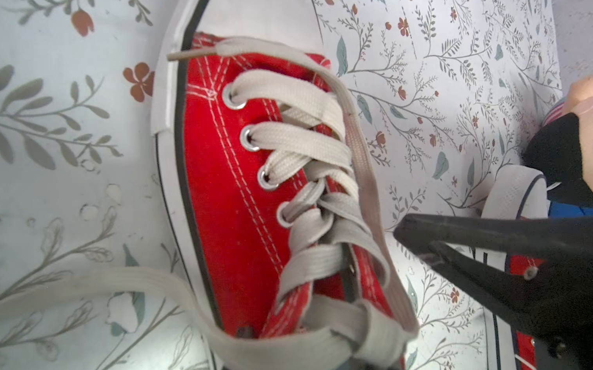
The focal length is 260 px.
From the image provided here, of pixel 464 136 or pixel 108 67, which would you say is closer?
pixel 108 67

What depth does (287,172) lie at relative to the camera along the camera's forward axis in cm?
10.9

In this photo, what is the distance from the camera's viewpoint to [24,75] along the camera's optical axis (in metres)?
0.09

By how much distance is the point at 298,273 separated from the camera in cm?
8.6

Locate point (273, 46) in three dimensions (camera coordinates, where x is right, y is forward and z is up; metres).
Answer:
(-0.011, 0.114, 0.056)

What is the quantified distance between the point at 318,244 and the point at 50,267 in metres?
0.10

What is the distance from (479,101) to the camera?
12.49 inches

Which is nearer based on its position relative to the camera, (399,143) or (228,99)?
(228,99)

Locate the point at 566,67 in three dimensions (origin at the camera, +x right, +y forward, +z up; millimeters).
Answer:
(536, 600, 219)

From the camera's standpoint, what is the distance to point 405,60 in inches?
9.40

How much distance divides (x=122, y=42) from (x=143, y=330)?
11.4 centimetres

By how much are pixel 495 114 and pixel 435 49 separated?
12.7cm

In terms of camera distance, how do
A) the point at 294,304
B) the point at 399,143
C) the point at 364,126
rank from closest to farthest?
the point at 294,304 → the point at 364,126 → the point at 399,143

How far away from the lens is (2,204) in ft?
0.26

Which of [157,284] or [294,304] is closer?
[294,304]

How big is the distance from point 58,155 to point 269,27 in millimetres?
111

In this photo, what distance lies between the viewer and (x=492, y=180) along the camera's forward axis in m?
0.31

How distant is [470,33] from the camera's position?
321 millimetres

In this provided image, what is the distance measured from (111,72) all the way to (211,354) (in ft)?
0.41

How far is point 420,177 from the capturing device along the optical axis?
23.4cm

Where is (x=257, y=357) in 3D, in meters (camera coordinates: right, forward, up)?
(-0.010, 0.065, -0.041)

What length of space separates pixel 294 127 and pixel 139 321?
98 millimetres

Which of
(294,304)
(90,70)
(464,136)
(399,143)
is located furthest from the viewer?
(464,136)
